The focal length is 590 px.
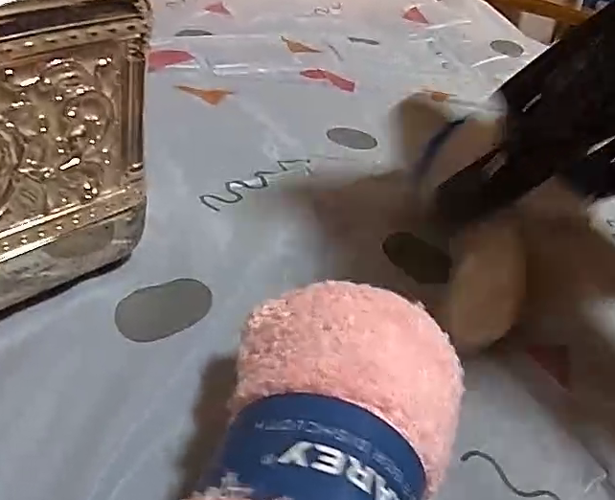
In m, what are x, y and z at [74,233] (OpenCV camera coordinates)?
(-0.071, -0.008, 0.174)

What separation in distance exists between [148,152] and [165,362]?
0.463ft

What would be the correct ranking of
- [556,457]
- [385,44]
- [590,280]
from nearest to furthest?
[556,457]
[590,280]
[385,44]

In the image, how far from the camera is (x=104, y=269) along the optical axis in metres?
0.195

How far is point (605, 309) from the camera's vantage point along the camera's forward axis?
22.7 cm

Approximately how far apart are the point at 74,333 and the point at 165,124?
0.544 ft

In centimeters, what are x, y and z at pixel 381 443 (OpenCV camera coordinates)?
(1.5, 3.6, 10.7)

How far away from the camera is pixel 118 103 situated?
0.542 ft

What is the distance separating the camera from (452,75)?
1.529 ft

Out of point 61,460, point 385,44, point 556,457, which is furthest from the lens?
point 385,44

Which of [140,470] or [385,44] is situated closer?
[140,470]

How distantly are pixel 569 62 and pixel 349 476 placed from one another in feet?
0.454

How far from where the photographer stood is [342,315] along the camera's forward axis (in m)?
0.131

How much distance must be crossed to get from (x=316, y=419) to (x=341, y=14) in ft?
1.670

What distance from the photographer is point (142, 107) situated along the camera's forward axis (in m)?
0.175

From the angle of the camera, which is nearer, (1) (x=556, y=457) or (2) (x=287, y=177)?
(1) (x=556, y=457)

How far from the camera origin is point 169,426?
0.470 ft

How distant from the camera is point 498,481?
14.5 cm

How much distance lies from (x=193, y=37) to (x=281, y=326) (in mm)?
367

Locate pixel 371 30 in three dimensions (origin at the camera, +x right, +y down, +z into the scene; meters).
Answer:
(0.061, -0.208, 0.523)

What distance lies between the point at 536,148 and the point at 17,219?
0.166m

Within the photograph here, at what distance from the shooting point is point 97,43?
150 millimetres

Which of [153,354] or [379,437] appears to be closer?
[379,437]
